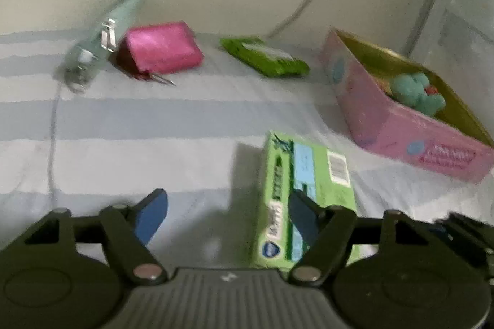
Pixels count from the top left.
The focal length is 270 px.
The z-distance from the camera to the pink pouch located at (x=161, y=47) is 12.0 inches.
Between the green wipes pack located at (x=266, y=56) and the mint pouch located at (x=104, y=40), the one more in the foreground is the mint pouch.
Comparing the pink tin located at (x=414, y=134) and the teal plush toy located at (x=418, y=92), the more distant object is the teal plush toy.
